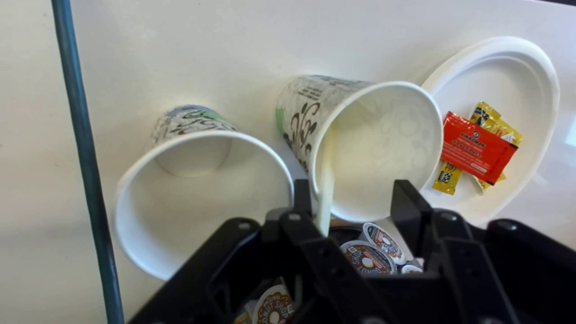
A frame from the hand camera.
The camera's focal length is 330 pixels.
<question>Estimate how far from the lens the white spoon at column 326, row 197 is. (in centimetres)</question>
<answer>18.1 centimetres</answer>
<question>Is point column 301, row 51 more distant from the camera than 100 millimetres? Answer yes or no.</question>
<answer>yes</answer>
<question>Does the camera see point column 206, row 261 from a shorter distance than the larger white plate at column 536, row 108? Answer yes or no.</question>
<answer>yes</answer>
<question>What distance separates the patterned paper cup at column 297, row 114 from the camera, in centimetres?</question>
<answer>21.4 centimetres</answer>
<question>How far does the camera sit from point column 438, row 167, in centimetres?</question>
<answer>36.4 centimetres</answer>
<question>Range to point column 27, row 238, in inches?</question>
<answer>9.7 inches</answer>
